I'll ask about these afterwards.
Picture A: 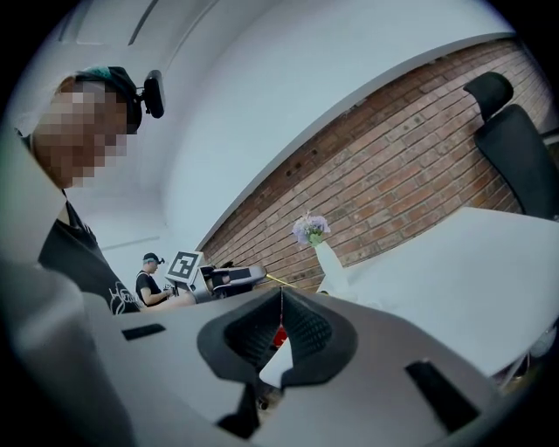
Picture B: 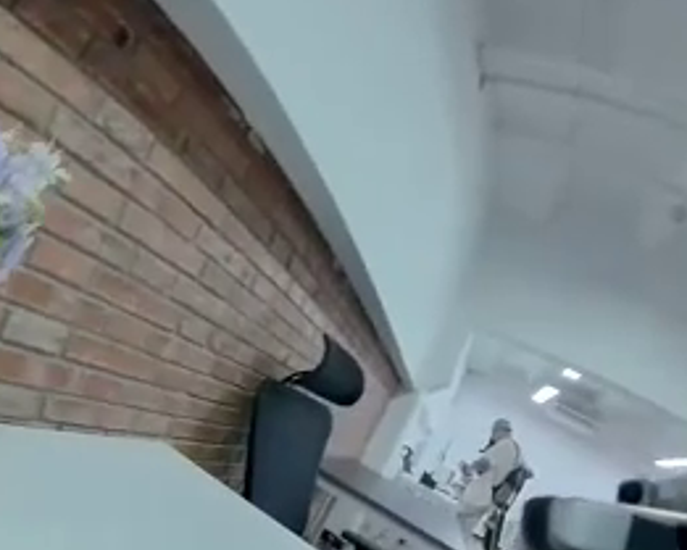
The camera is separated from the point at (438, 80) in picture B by 154 cm.
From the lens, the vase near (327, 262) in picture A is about 48 cm away.
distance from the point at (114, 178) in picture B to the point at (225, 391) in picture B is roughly 64 cm
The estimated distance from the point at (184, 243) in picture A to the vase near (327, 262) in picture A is 192 cm.
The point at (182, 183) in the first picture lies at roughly 138 cm from the camera.
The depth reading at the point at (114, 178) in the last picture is 57 cm.
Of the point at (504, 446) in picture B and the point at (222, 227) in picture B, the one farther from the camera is the point at (504, 446) in picture B.
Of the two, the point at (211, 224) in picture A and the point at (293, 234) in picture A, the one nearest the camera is the point at (293, 234) in picture A.
